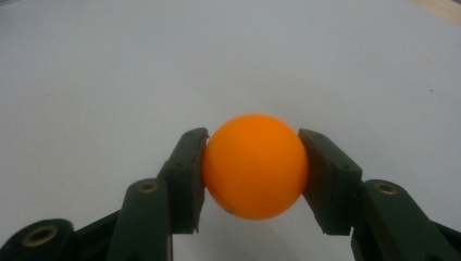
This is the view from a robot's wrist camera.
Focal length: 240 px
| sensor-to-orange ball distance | 7 centimetres |
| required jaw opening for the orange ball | 4 centimetres |
